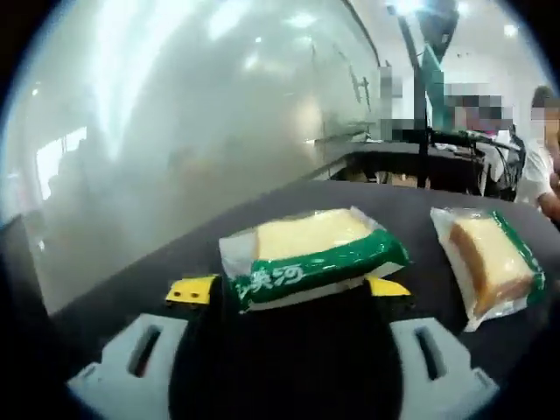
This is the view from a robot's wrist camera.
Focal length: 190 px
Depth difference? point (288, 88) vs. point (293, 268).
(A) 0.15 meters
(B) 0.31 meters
(B)
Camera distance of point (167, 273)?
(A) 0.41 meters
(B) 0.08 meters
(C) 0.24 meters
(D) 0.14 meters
(D)
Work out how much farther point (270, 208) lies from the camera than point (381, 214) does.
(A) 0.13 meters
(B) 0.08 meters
(A)
